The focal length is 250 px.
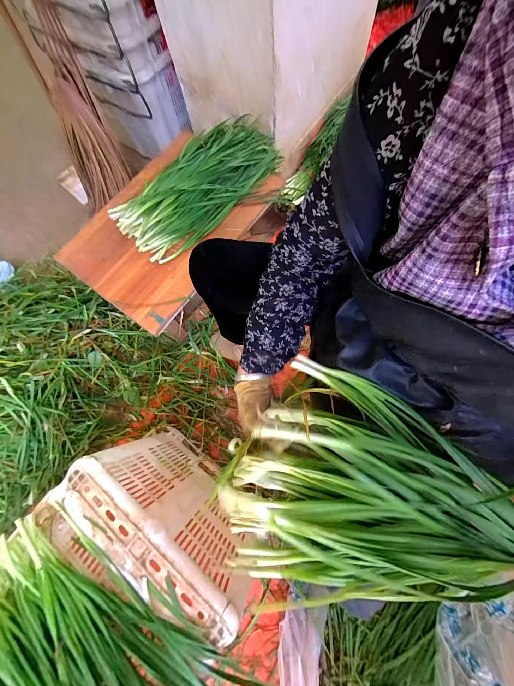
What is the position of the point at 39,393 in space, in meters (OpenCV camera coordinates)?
(-0.628, 0.145, 0.732)

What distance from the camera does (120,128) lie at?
37.51 inches

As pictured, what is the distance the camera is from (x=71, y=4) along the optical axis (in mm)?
595

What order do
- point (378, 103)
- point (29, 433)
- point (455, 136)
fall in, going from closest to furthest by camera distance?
1. point (455, 136)
2. point (378, 103)
3. point (29, 433)

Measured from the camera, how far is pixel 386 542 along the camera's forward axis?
268mm

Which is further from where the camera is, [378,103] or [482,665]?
[482,665]

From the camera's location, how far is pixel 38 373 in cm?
72.7

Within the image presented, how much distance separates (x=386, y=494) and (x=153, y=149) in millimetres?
1263

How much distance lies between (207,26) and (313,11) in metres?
0.248

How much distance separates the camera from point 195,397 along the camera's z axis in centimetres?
79.0

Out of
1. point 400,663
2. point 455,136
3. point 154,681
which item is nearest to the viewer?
point 455,136

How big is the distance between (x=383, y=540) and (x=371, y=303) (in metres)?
0.255

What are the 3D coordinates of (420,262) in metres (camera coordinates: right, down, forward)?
(0.116, -0.057, 0.179)

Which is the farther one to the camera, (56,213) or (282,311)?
(56,213)

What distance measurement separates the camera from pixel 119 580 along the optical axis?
39.9 centimetres

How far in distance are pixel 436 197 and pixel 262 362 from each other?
0.279 metres

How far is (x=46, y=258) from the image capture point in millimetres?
954

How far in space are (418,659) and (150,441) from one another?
730 mm

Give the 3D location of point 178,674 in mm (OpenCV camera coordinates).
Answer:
(-111, 470, 359)

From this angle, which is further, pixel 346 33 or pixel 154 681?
pixel 346 33

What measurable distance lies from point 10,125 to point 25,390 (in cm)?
114.6

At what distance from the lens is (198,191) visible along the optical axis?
610 millimetres

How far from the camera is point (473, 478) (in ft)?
0.951
